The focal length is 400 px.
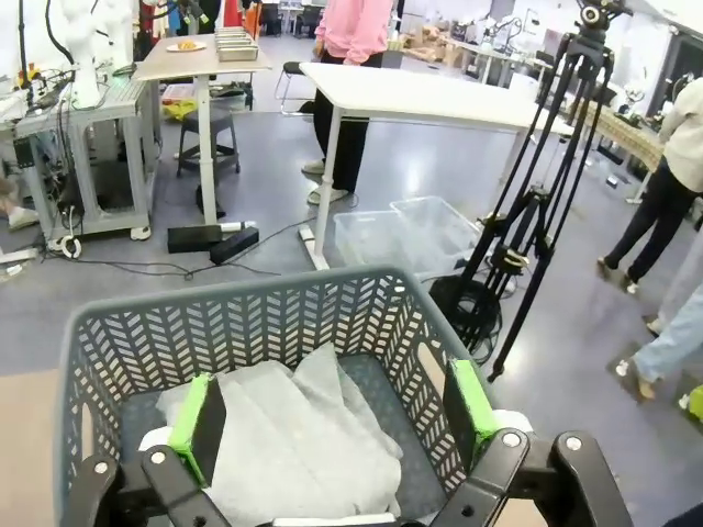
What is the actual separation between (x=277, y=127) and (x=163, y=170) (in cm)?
112.2

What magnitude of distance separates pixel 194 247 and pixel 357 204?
1.01m

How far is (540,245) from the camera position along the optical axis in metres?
1.08

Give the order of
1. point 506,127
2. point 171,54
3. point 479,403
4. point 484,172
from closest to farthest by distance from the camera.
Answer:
1. point 479,403
2. point 506,127
3. point 171,54
4. point 484,172

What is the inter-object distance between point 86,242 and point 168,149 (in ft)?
3.90

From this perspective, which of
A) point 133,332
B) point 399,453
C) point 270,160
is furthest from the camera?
point 270,160

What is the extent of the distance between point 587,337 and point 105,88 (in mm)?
2688

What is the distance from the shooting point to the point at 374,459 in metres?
0.26

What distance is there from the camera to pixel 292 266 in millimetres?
1901

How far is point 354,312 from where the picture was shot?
1.278 feet

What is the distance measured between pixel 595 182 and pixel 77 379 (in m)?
4.35

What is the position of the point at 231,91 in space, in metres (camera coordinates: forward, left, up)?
(3.191, 1.058, 1.616)

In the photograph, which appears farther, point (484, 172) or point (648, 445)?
point (484, 172)

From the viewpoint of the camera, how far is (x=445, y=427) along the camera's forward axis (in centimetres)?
32.2

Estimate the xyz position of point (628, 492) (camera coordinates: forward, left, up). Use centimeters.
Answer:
(112.8, -110.2, -86.6)

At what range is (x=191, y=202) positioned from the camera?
220.1 cm

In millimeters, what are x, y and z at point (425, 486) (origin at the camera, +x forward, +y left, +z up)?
(328, -69, -196)

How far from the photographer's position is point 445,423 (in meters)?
0.32

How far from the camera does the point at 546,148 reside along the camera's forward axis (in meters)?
4.06

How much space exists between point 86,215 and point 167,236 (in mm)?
452

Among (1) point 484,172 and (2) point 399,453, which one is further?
(1) point 484,172

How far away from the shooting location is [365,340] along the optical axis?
1.389 feet

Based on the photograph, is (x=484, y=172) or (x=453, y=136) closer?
(x=484, y=172)
